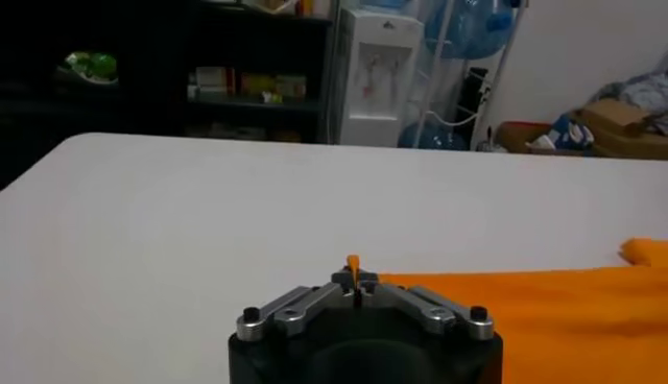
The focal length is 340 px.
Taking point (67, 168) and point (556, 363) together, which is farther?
point (67, 168)

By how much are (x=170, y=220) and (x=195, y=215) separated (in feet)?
0.075

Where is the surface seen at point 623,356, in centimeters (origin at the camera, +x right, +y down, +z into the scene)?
(20.9, 11.7, 24.7)

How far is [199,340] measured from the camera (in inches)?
9.02

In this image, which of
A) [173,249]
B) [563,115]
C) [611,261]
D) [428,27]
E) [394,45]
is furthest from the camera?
[563,115]

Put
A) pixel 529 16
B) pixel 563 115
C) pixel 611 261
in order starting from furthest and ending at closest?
pixel 563 115, pixel 529 16, pixel 611 261

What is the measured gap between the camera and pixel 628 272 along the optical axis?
321 mm

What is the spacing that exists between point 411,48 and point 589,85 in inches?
56.36

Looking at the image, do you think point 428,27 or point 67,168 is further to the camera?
point 428,27

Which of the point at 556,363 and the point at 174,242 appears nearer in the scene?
the point at 556,363

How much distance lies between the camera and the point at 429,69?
1.723 m

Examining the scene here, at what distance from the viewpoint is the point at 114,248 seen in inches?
11.33

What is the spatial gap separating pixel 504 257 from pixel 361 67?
1279 mm

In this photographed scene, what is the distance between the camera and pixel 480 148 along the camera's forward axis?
2.029 metres

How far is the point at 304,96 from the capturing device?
5.600 ft

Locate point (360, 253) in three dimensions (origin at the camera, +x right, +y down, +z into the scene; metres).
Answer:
(0.022, 0.054, 0.319)

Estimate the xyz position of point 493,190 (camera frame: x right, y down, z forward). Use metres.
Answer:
(0.205, -0.006, 0.449)

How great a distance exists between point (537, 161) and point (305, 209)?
15.97 inches

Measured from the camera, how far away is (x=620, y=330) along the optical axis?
0.874 feet

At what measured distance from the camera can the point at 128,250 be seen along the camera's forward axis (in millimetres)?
287

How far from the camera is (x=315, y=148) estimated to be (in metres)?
0.491

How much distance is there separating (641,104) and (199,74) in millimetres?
2452

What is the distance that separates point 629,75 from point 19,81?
3135mm
